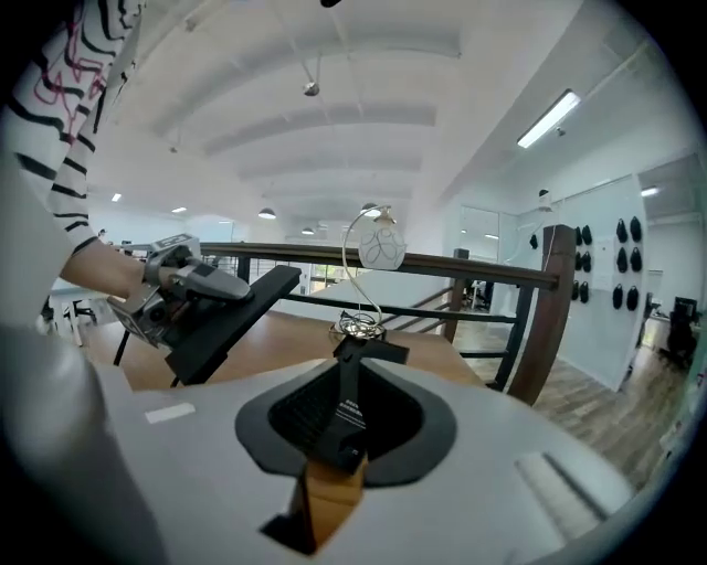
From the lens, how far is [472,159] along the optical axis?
141.0cm

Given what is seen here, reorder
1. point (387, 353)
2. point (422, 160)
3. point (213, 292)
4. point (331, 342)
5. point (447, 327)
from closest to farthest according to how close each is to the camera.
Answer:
point (213, 292) < point (387, 353) < point (331, 342) < point (447, 327) < point (422, 160)

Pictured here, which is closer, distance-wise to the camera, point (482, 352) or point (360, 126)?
point (482, 352)

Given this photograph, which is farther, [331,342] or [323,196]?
[323,196]

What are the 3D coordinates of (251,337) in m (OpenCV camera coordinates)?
(-0.311, 0.182, 0.457)

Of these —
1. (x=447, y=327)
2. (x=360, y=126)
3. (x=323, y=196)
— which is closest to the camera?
(x=447, y=327)

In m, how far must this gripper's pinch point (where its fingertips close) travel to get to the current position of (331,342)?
0.413

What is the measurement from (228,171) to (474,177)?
610.4 centimetres

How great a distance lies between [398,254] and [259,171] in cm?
551.5

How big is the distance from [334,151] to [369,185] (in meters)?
1.550

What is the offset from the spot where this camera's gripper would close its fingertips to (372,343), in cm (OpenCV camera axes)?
(4.6, 6.6, 18.4)

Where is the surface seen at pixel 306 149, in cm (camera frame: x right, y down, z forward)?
(-109.7, -315.7, 340.7)

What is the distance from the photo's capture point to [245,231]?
5485mm

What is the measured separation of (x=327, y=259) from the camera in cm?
73.0

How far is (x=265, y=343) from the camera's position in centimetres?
43.1

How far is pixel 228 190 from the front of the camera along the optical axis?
14.541ft

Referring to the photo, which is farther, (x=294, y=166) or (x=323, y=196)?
(x=323, y=196)

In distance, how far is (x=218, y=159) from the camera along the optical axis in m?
3.301

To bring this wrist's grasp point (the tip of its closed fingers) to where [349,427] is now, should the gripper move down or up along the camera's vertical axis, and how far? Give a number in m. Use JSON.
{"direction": "down", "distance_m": 0.135}

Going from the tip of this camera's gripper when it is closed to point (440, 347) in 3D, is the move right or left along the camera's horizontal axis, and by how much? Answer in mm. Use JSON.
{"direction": "right", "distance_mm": 303}

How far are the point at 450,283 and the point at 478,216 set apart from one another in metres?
2.290

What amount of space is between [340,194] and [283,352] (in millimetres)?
5584

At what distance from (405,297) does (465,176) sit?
6.191ft

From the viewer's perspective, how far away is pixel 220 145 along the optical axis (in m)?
2.856

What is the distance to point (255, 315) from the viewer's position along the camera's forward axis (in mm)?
168

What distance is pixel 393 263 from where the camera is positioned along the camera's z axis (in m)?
0.456

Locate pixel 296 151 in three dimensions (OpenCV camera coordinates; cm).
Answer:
(-136.8, -317.0, 346.5)
